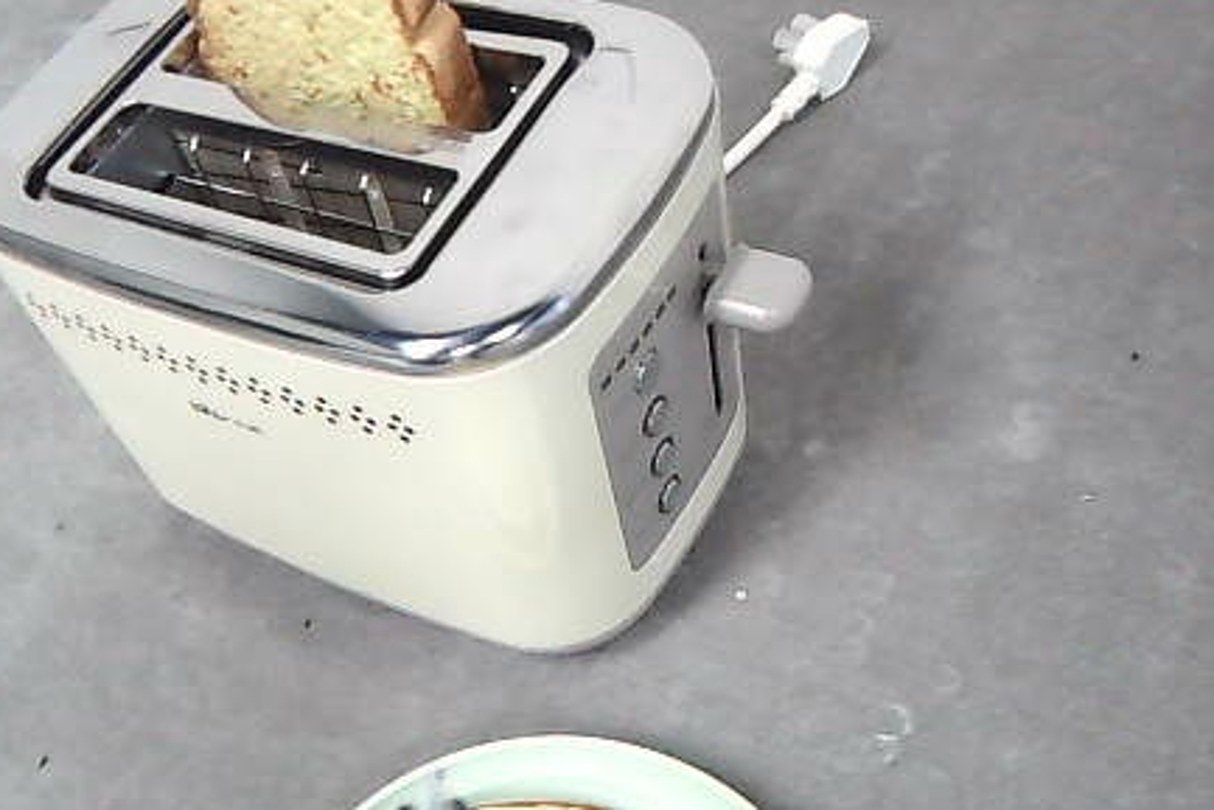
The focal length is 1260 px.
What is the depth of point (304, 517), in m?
0.475
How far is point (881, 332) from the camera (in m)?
0.537
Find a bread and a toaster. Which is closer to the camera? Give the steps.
Bread: at (321, 21), depth: about 41.2 cm
Toaster: at (433, 365), depth: about 34.9 cm
Compare the depths: 34.9 < 41.2
Closer: toaster
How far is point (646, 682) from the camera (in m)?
0.477
